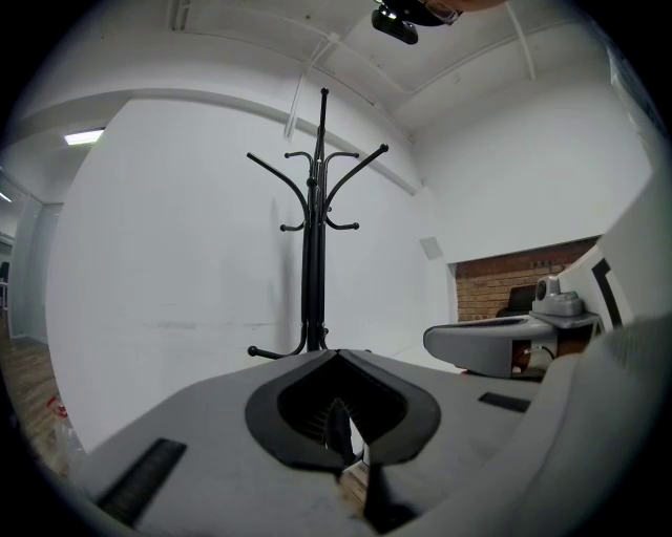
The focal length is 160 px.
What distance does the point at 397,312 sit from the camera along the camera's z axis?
1.065 metres

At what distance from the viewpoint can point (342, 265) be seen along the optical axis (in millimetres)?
844

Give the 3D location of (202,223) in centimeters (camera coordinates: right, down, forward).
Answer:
(-52.7, -17.4, 49.4)

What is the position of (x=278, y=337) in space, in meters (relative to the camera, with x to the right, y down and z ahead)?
(-0.243, 0.284, 0.601)

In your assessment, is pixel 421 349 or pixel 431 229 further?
pixel 431 229

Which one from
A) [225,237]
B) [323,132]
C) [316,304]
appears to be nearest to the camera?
[316,304]

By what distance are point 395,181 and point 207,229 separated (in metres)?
1.537

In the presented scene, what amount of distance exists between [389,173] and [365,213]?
2.021ft

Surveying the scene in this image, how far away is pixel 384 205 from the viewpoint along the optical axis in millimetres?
1187

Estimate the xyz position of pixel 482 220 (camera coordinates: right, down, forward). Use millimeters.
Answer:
(1351, -448, 1140)

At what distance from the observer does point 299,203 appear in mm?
750

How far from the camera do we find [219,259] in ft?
1.710

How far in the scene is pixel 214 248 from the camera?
0.514 metres

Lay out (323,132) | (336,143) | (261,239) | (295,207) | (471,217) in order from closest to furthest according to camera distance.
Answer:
1. (323,132)
2. (261,239)
3. (295,207)
4. (336,143)
5. (471,217)

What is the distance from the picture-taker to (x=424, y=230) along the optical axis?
147.7cm

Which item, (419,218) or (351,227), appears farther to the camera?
(419,218)

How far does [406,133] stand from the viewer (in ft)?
5.564

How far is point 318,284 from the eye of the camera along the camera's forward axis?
0.369 m

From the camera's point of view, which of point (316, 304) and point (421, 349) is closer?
point (316, 304)

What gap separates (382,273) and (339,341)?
1.711 ft

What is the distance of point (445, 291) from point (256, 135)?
188.0 cm

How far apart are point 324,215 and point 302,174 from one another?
565 mm

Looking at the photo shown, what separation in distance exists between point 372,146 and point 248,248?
1318mm
